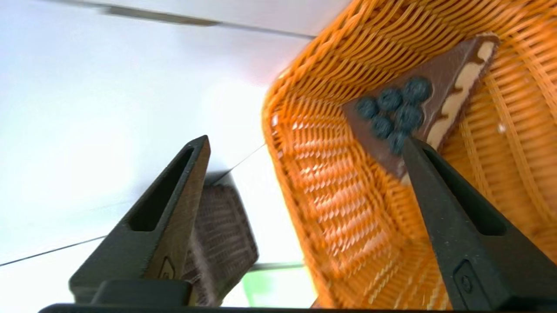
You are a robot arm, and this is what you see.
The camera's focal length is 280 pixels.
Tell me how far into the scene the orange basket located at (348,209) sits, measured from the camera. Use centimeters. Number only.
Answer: 23.8
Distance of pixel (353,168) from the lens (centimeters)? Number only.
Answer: 24.9
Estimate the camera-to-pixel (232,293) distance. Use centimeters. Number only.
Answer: 55.7
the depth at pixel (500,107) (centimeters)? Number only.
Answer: 17.3
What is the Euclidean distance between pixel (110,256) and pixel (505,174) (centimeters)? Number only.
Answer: 21.3
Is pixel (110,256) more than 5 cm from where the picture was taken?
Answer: Yes
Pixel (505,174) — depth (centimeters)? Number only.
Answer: 17.6
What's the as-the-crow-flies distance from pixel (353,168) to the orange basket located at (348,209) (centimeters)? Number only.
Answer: 3.6
